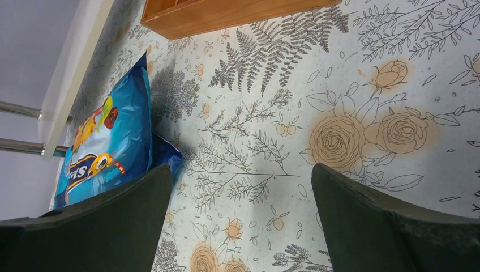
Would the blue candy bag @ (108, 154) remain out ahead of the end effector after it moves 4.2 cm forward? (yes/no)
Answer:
Yes
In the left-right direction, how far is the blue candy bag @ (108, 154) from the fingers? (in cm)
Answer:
left by 15.0
